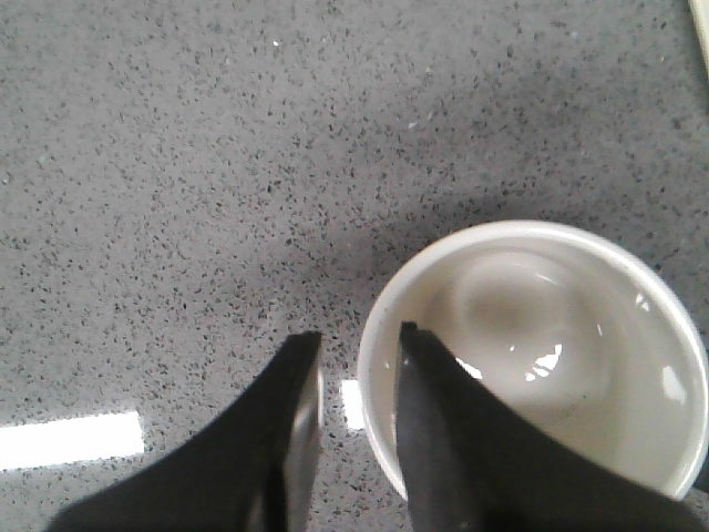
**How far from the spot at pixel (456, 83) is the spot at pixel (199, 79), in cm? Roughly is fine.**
13

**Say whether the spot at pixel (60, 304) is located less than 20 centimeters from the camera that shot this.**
No

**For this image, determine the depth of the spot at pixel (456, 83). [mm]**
251

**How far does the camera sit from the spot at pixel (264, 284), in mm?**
266

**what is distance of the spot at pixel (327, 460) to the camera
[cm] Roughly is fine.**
25

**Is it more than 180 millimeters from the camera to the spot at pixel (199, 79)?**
Yes

